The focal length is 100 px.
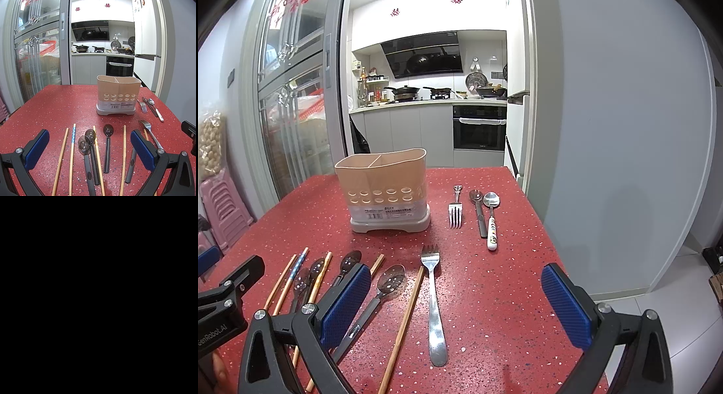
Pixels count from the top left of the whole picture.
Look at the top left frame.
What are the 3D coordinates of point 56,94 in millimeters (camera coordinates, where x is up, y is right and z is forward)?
(19, -236, 519)

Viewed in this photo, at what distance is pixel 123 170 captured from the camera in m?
0.165

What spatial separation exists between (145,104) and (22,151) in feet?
1.461

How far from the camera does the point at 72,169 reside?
0.535ft

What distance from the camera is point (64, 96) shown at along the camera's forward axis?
1.649 feet

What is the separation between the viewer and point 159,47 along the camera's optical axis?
0.529 m

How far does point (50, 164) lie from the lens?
166 millimetres

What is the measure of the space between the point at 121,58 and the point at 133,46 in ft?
2.243

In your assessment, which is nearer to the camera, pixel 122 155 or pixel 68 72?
pixel 122 155

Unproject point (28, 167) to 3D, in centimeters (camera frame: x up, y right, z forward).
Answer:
(-5.5, -5.4, 4.7)

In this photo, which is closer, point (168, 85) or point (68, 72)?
point (168, 85)

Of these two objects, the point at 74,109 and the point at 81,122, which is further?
the point at 74,109

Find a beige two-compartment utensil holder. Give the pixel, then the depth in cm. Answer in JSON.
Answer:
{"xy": [118, 95], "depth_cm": 32.5}

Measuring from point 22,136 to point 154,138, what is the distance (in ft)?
1.375

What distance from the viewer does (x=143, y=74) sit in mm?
899

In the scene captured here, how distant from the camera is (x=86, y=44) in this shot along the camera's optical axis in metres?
2.263

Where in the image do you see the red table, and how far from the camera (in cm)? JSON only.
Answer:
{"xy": [57, 111], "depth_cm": 37.3}

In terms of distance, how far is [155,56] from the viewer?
58.1 centimetres

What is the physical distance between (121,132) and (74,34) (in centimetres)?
270.0
